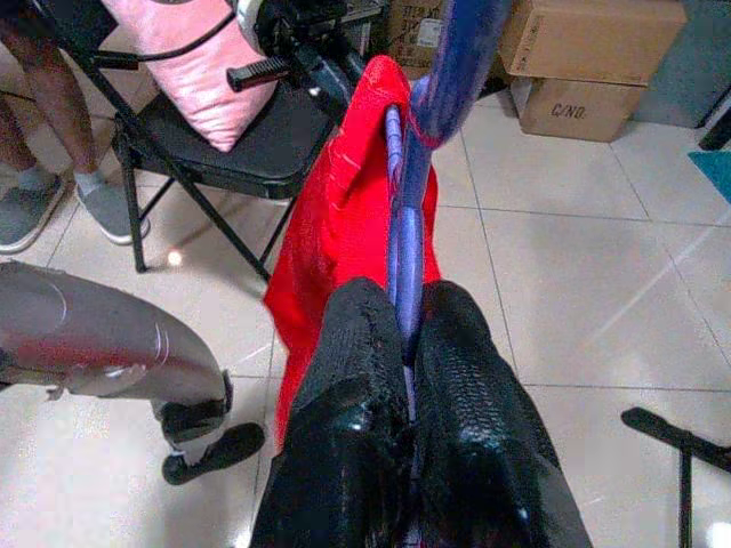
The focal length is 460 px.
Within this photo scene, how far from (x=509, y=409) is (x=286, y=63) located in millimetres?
270

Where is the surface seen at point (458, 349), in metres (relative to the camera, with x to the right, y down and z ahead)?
(0.015, 0.012, 0.069)

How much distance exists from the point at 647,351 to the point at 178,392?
106.6cm

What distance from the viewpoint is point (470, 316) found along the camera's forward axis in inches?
3.07

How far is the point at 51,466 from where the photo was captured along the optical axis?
85.7cm

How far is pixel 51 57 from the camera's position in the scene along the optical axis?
101.5 centimetres

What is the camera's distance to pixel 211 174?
32.95 inches

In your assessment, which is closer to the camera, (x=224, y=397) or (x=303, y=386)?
(x=303, y=386)

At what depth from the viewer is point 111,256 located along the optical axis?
1.138 m

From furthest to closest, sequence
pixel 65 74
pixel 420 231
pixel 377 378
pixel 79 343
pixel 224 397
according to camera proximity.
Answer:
pixel 65 74, pixel 224 397, pixel 79 343, pixel 420 231, pixel 377 378

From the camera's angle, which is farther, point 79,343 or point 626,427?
point 626,427

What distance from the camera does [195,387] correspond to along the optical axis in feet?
1.736

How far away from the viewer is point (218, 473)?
863mm

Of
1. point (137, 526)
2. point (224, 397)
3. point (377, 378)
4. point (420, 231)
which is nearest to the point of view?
point (377, 378)

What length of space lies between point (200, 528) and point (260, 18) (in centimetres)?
84.2

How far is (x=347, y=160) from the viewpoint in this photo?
139mm

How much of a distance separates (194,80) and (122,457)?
0.708 meters

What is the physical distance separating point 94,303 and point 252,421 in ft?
1.973

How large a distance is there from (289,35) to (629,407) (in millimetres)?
1064

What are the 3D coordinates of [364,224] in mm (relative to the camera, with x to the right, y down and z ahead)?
(1, -13, 137)

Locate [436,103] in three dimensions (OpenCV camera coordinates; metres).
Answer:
(0.011, -0.024, 0.065)

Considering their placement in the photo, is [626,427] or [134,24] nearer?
[134,24]

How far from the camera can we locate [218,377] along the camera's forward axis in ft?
1.931
